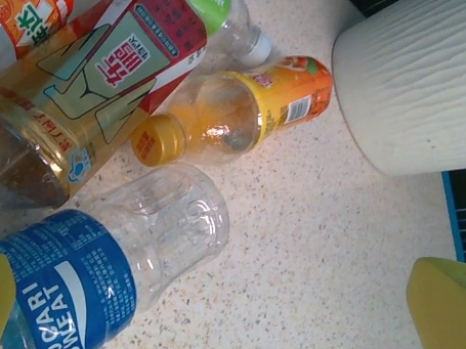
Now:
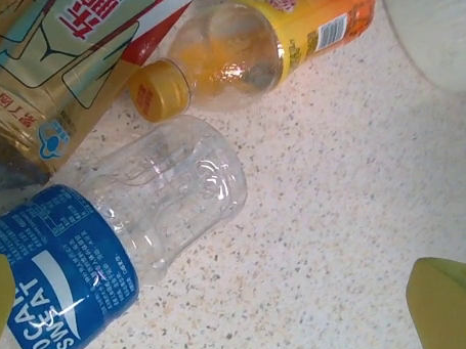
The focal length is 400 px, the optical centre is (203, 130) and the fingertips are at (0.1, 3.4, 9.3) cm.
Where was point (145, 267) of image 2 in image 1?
[143, 290]
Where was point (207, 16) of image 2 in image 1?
[199, 83]
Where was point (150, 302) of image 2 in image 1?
[127, 339]
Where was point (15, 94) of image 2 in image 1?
[58, 122]
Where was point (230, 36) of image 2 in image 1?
[222, 100]
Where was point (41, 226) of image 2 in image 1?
[61, 240]
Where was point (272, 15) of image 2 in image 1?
[255, 88]
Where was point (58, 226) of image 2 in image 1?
[77, 242]
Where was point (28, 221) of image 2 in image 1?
[48, 235]
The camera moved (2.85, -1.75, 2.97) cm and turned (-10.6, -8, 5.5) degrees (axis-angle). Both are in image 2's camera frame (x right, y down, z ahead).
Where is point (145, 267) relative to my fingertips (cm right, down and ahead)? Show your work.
In image 1: (143, 290)
Lens distortion: small
With the camera's turn undone = (143, 290) rotated by (10.6, 8, -5.5) degrees = (212, 210)
Parallax in x = 212 - 145 = 67 px
Pixels from centre = 212 - 203 = 9 px
Depth = (focal length · move right - pixels from centre · move ahead) / parallax = (400 · 2.85 - 9 · 2.97) / 67 = (1140 - 26.73) / 67 = 1113.27 / 67 = 16.6 cm
Right of the camera = (x - centre x) · depth / focal length = (145 - 203) · 16.6 / 400 = -2.4 cm
Down from the camera = (y - centre y) · depth / focal length = (267 - 130) · 16.6 / 400 = 5.7 cm
Offset = (right, down, depth) - fingertips = (-2.4, 5.7, 16.6) - (0.1, 3.4, 9.3) = (-2.5, 2.3, 7.3) cm
Would the fingertips close on that exact spot? no
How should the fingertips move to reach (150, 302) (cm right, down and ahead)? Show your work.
In image 1: (127, 339)
Lens distortion: small
With the camera's turn undone = (127, 339) rotated by (10.6, 8, -5.5) degrees = (202, 253)
Parallax in x = 202 - 150 = 52 px
Pixels from centre = 202 - 203 = -1 px
Depth = (focal length · move right - pixels from centre · move ahead) / parallax = (400 · 2.85 - (-1) · 2.97) / 52 = (1140 - (-2.97)) / 52 = 1142.97 / 52 = 22.0 cm
Right of the camera = (x - centre x) · depth / focal length = (150 - 203) · 22.0 / 400 = -2.9 cm
Down from the camera = (y - centre y) · depth / focal length = (302 - 130) · 22.0 / 400 = 9.5 cm
Offset = (right, down, depth) - fingertips = (-2.9, 9.5, 22.0) - (0.1, 3.4, 9.3) = (-3.0, 6.1, 12.7) cm
Would the fingertips close on that exact spot? no
